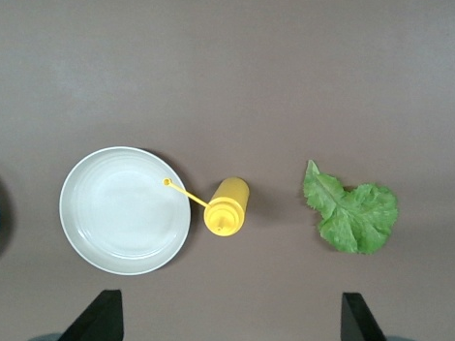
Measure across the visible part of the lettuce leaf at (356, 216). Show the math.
Real size ≈ 14.0 cm
Edges: (305, 198), (391, 229)
Apparent size = √((391 − 305)² + (229 − 198)²) = 91 px
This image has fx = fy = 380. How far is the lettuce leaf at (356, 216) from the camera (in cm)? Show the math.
Depth = focal length × real size ÷ apparent size = 380 × 14.0 ÷ 91 = 58.5 cm
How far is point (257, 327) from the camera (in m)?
0.607
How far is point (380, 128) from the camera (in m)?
0.561
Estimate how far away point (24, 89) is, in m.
0.561
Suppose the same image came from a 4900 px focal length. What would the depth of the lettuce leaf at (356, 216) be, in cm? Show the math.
Depth = focal length × real size ÷ apparent size = 4900 × 14.0 ÷ 91 = 753.8 cm
